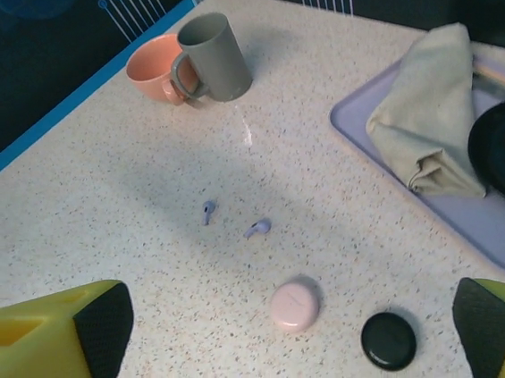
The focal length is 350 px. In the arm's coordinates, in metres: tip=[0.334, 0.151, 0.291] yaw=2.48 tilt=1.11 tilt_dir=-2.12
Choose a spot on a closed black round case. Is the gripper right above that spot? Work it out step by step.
Closed black round case: pixel (388, 340)
Spot straight below the gripper: below the picture
Error right in the picture ≈ 0.028 m
Error up in the picture ≈ 0.033 m
Picture right, in the arm's axes = (cos(yaw), sin(yaw)) = (cos(2.48), sin(2.48)) = (-0.789, 0.614)
Picture up, in the arm's axes = (-sin(yaw), cos(yaw)) = (-0.614, -0.789)
Move = error right × picture right + error up × picture up = 0.028 × (-0.789, 0.614) + 0.033 × (-0.614, -0.789) = (-0.042, -0.009) m
Goal = tip + move = (0.334, 0.151) + (-0.042, -0.009) = (0.292, 0.142) m
Length of the move = √((-0.042)² + (-0.009)²) = 0.043 m
Lined up (within 0.02 m)? 0.043 ≥ 0.02, so no
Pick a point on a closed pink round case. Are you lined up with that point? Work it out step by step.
Closed pink round case: pixel (293, 305)
Spot straight below the gripper: below the picture
Error right in the picture ≈ -0.058 m
Error up in the picture ≈ 0.070 m
Picture right, in the arm's axes = (cos(yaw), sin(yaw)) = (cos(2.48), sin(2.48)) = (-0.789, 0.614)
Picture up, in the arm's axes = (-sin(yaw), cos(yaw)) = (-0.614, -0.789)
Move = error right × picture right + error up × picture up = -0.058 × (-0.789, 0.614) + 0.070 × (-0.614, -0.789) = (0.003, -0.091) m
Goal = tip + move = (0.334, 0.151) + (0.003, -0.091) = (0.337, 0.060) m
Length of the move = √(0.003² + (-0.091)²) = 0.091 m
Lined up (within 0.02 m)? 0.091 ≥ 0.02, so no
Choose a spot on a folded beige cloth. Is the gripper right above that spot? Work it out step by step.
Folded beige cloth: pixel (433, 119)
Spot straight below the gripper: below the picture
Error right in the picture ≈ 0.123 m
Error up in the picture ≈ 0.276 m
Picture right, in the arm's axes = (cos(yaw), sin(yaw)) = (cos(2.48), sin(2.48)) = (-0.789, 0.614)
Picture up, in the arm's axes = (-sin(yaw), cos(yaw)) = (-0.614, -0.789)
Move = error right × picture right + error up × picture up = 0.123 × (-0.789, 0.614) + 0.276 × (-0.614, -0.789) = (-0.267, -0.142) m
Goal = tip + move = (0.334, 0.151) + (-0.267, -0.142) = (0.067, 0.009) m
Length of the move = √((-0.267)² + (-0.142)²) = 0.302 m
Lined up (within 0.02 m)? 0.302 ≥ 0.02, so no
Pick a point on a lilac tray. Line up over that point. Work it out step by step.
Lilac tray: pixel (500, 235)
Spot straight below the gripper: below the picture
Error right in the picture ≈ 0.155 m
Error up in the picture ≈ 0.125 m
Picture right, in the arm's axes = (cos(yaw), sin(yaw)) = (cos(2.48), sin(2.48)) = (-0.789, 0.614)
Picture up, in the arm's axes = (-sin(yaw), cos(yaw)) = (-0.614, -0.789)
Move = error right × picture right + error up × picture up = 0.155 × (-0.789, 0.614) + 0.125 × (-0.614, -0.789) = (-0.199, -0.003) m
Goal = tip + move = (0.334, 0.151) + (-0.199, -0.003) = (0.135, 0.148) m
Length of the move = √((-0.199)² + (-0.003)²) = 0.199 m
Lined up before moving (within 0.02 m)? 0.199 ≥ 0.02, so no
